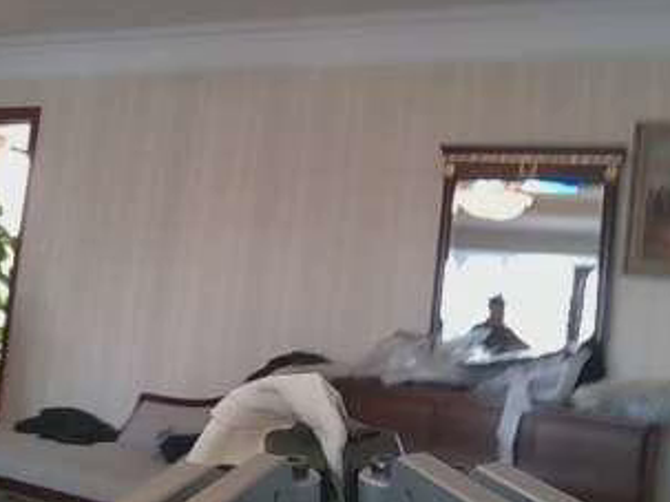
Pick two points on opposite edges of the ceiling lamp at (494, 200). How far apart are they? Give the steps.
Physical size ≈ 31.0 cm
Edges: (456, 200), (531, 200)
Size in pixels = 531 - 456 = 75 px
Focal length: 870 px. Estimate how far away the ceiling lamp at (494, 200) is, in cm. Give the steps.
Depth = focal length * physical size / size in pixels = 870 * 31.0 / 75 = 359.6 cm
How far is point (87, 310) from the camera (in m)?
4.59
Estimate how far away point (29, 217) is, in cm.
486.0
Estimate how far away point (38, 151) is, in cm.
490.2
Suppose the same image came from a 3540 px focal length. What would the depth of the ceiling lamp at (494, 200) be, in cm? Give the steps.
Depth = focal length * physical size / size in pixels = 3540 * 31.0 / 75 = 1463.2 cm
